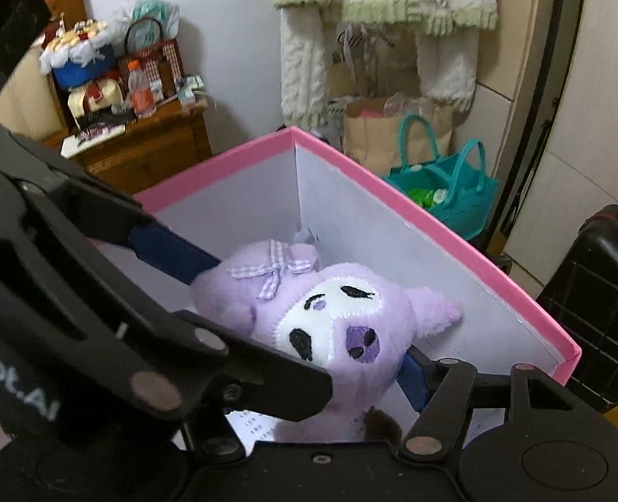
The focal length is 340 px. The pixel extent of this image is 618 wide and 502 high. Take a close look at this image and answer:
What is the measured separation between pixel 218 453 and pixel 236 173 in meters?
0.178

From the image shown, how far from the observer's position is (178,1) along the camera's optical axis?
914 mm

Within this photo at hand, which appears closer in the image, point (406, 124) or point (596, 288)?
point (596, 288)

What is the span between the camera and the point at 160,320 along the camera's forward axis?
0.062m

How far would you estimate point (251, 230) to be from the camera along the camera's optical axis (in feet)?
0.807

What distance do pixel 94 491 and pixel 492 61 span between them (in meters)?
1.116

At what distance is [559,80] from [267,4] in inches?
40.80

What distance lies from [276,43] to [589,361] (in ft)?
4.806

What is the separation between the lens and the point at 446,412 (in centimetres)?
6.6

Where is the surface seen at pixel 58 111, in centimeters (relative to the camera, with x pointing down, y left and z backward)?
(-46.6, 82.0, -83.7)

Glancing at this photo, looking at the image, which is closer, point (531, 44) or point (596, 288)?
point (596, 288)

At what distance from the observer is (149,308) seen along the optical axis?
0.205 ft

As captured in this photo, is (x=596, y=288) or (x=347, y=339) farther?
(x=596, y=288)

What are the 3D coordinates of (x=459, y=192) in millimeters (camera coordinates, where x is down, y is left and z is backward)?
(-147, -371, -785)

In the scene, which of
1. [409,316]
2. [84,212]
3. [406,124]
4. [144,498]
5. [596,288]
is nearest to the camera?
[144,498]

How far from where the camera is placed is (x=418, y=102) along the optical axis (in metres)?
0.892

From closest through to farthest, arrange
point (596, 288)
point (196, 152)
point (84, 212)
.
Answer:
1. point (84, 212)
2. point (596, 288)
3. point (196, 152)

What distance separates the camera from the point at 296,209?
0.262m

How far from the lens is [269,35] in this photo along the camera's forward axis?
1163 millimetres

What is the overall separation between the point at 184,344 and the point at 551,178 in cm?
92.5

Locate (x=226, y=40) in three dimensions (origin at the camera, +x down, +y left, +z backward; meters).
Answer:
(-0.804, 0.317, -1.108)

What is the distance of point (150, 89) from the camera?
856 mm

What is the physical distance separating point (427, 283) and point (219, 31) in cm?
129.1
